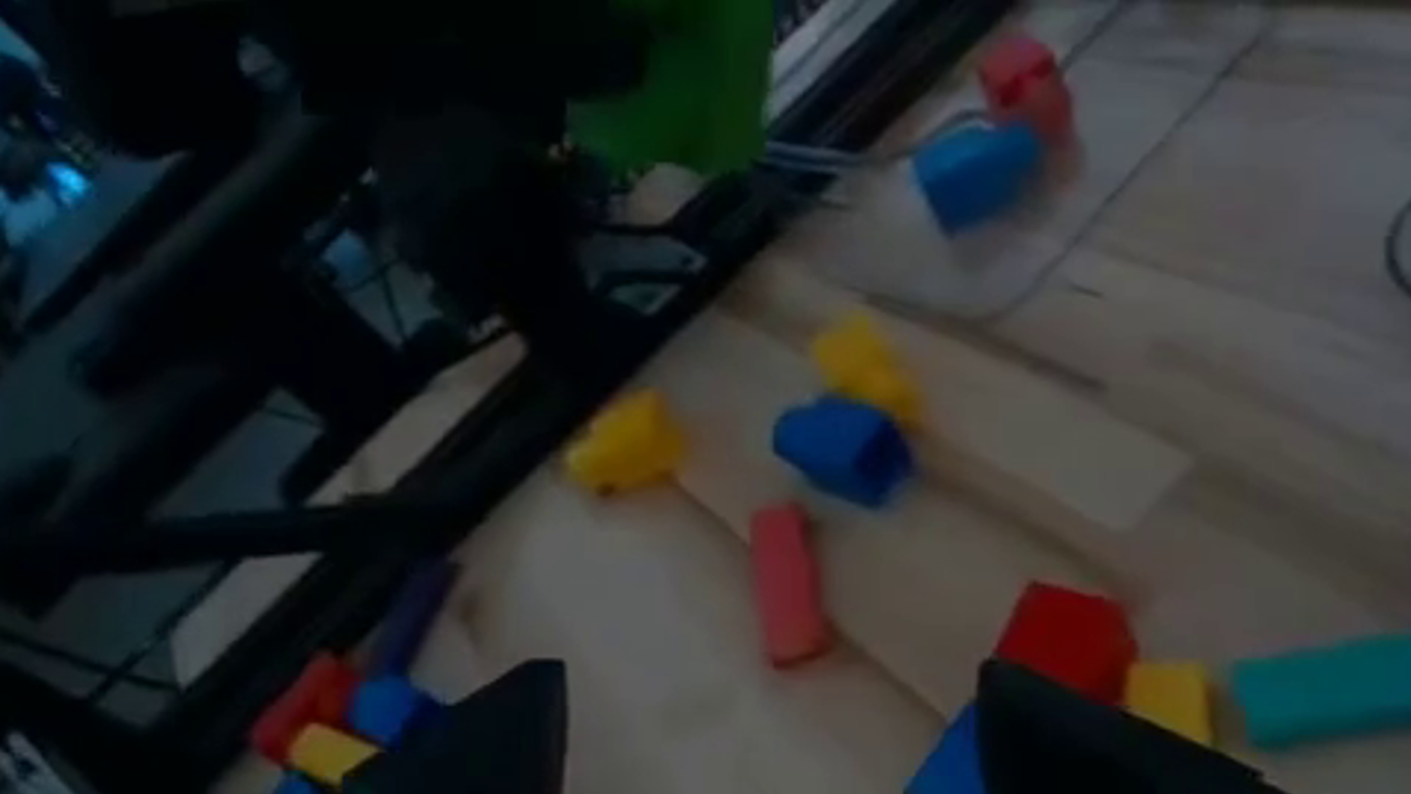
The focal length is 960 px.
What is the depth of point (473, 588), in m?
0.542
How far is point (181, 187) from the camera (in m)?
0.792
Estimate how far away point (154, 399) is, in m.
0.835
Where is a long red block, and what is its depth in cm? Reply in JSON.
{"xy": [314, 703], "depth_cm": 50.8}
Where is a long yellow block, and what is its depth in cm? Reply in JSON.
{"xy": [1167, 686], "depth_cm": 29.4}
